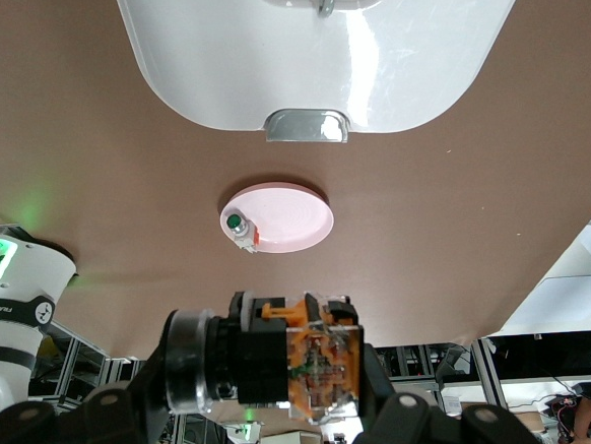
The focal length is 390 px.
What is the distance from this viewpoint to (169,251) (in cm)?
74.0

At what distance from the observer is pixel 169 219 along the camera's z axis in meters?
0.658

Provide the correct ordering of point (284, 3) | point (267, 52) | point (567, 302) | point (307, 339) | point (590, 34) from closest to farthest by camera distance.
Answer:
point (307, 339) → point (284, 3) → point (267, 52) → point (590, 34) → point (567, 302)

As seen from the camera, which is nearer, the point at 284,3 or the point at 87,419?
the point at 87,419

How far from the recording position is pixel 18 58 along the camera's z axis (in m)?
0.415

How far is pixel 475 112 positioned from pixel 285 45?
13.30 inches

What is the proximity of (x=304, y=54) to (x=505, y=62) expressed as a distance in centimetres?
30.1

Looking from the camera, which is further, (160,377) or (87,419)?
(160,377)

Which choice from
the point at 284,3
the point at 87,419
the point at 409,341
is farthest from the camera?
the point at 409,341

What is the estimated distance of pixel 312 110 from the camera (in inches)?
11.40

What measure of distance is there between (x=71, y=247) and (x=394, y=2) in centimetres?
70.1

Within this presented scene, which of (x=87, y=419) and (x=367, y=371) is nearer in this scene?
(x=87, y=419)

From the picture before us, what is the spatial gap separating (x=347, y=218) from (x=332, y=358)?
550mm

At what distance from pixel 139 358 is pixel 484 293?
3.434 feet

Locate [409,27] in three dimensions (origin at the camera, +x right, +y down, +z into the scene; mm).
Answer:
(70, -120, 242)

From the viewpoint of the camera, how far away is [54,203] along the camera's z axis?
24.18 inches

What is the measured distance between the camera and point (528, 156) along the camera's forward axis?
56.0 cm

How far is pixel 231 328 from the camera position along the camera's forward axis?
0.131 meters

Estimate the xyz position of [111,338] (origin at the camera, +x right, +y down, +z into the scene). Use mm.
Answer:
(-526, 333, 1111)

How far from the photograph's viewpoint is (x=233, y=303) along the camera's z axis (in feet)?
0.458

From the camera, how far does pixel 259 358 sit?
4.90 inches

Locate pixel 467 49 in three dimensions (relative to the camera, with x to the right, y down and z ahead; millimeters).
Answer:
(111, -112, 254)

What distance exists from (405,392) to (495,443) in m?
0.027
